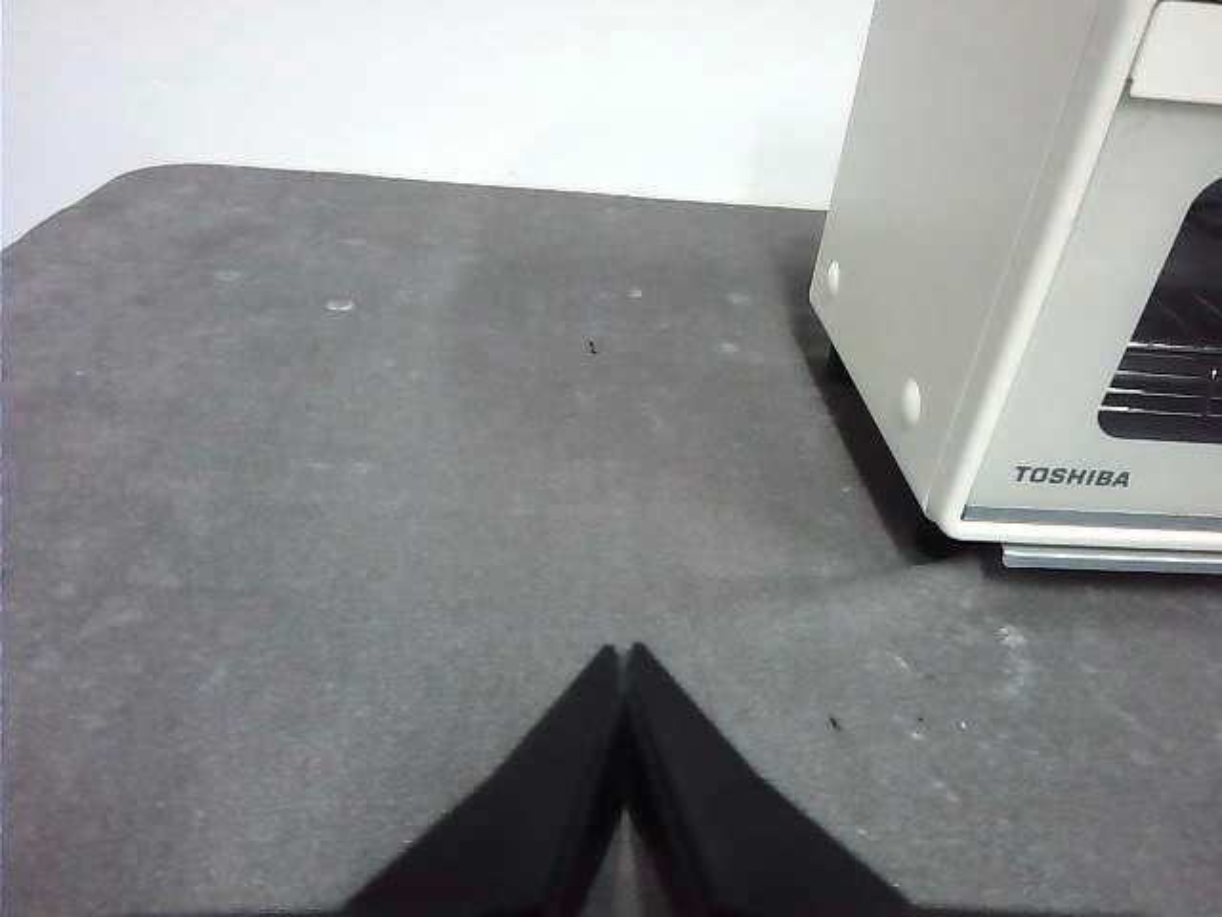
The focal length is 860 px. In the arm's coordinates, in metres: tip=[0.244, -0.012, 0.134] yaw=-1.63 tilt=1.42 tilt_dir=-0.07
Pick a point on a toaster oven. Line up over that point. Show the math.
Toaster oven: pixel (1016, 287)
Going straight down, the gripper lands: below the image
Error right in the image ≈ 0.116 m
Error up in the image ≈ 0.162 m
Image right, in the arm's axes = (cos(yaw), sin(yaw)) = (cos(-1.63), sin(-1.63)) = (-0.059, -0.998)
Image up, in the arm's axes = (-sin(yaw), cos(yaw)) = (0.998, -0.059)
Move = error right * image right + error up * image up = 0.116 * (-0.059, -0.998) + 0.162 * (0.998, -0.059) = (0.155, -0.125) m
Goal = tip + move = (0.244, -0.012) + (0.155, -0.125) = (0.399, -0.137) m
Length of the move = sqrt(0.155^2 + (-0.125)^2) = 0.199 m
Lined up before moving (within 0.02 m)? 0.199 >= 0.02, so no
